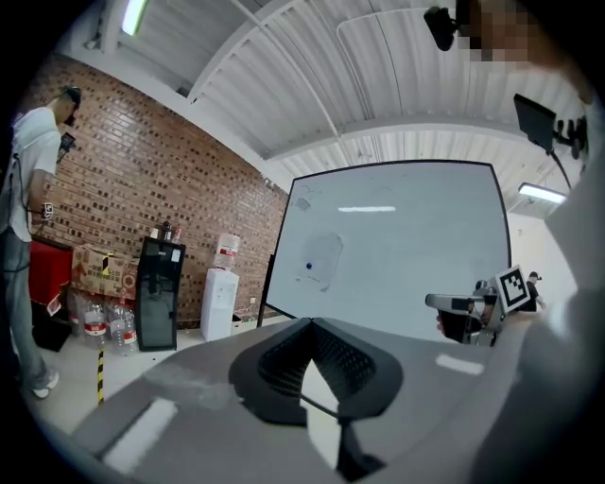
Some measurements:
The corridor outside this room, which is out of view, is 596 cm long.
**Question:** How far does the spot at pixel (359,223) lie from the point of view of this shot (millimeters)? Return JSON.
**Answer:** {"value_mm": 618}

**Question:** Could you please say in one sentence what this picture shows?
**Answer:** A fisheye view shows a dark gripper above a grey surface in a room with a large whiteboard, a brick wall and people wearing head-mounted gear or caps.

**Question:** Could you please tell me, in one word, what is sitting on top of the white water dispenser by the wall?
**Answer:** Bottle

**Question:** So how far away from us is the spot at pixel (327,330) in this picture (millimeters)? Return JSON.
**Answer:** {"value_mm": 82}

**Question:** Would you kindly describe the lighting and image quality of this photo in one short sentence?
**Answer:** The room is brightly lit, and the wide fisheye view is distorted with dark corners.

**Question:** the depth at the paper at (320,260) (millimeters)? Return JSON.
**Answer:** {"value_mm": 691}

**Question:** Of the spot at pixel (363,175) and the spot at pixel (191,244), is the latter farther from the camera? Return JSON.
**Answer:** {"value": true}

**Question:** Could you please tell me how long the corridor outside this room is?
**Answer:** 596 cm

